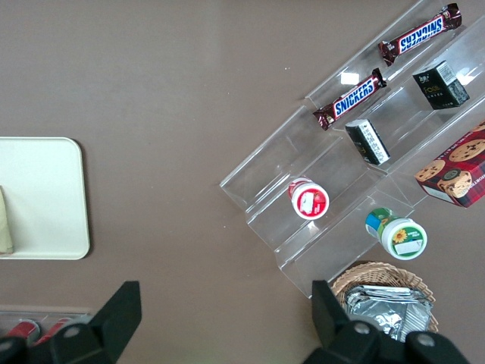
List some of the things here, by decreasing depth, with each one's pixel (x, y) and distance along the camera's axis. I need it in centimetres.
1. wicker basket: [381, 274], 60.4 cm
2. clear plastic organizer: [305, 251], 52.9 cm
3. brown candy bar: [326, 115], 51.2 cm
4. white red-labeled container: [310, 201], 41.2 cm
5. white green-labeled container: [404, 239], 37.2 cm

